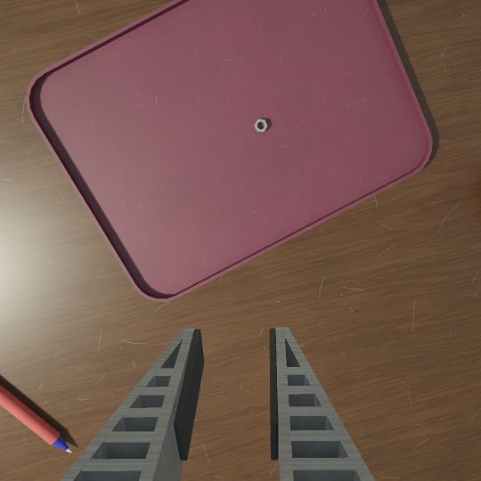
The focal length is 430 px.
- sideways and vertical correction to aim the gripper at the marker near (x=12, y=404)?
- 21.6 cm left / 23.0 cm down
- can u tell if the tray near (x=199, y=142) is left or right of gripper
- left
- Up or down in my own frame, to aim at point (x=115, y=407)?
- down
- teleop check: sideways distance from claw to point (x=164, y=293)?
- 8.2 cm left
